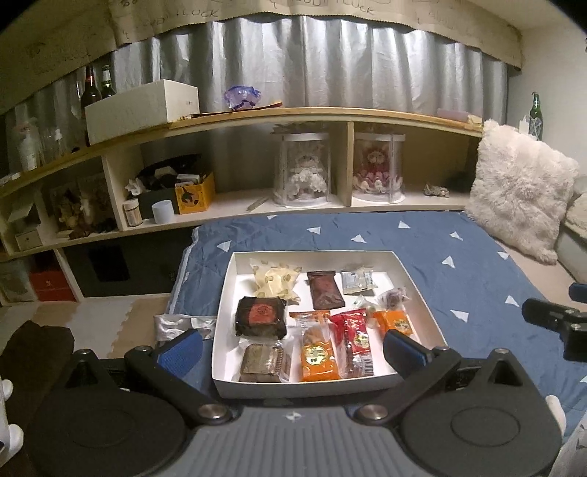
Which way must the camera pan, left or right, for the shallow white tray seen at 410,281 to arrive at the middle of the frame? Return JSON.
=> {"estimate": "right"}
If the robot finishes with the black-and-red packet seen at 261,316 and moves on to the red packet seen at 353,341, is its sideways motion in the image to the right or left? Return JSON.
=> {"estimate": "right"}
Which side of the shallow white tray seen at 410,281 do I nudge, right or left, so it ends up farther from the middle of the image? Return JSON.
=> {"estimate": "left"}
